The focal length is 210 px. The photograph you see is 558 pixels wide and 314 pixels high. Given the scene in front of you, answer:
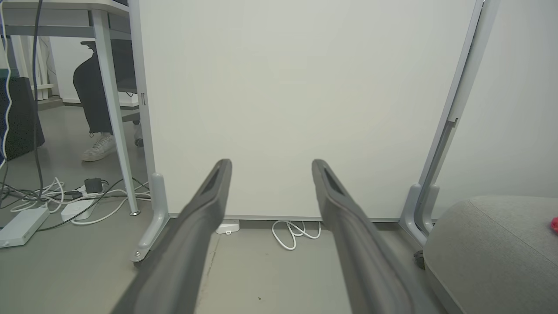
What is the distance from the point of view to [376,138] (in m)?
0.729

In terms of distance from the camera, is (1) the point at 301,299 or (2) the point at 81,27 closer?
(1) the point at 301,299

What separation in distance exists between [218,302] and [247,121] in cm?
52.9

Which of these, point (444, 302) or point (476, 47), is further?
point (476, 47)

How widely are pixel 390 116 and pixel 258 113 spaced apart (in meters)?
0.435

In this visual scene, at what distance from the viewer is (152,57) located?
0.602 meters

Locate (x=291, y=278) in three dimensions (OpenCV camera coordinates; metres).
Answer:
(0.039, 0.403, 0.660)

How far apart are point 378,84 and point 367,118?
0.109 m

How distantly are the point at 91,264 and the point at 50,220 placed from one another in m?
0.364

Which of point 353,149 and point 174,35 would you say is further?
point 353,149

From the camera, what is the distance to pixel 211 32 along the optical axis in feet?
1.928

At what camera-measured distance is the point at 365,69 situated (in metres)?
0.645

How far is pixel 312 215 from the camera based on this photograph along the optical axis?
82.7cm

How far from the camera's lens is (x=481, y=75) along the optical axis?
2.185ft

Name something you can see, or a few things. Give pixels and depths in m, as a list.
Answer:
- seat [488,244]: 0.441 m

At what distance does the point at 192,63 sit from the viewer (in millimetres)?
613

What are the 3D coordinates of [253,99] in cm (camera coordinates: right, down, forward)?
(-8.0, -15.7, 65.9)

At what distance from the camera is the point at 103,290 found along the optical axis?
1.879 ft
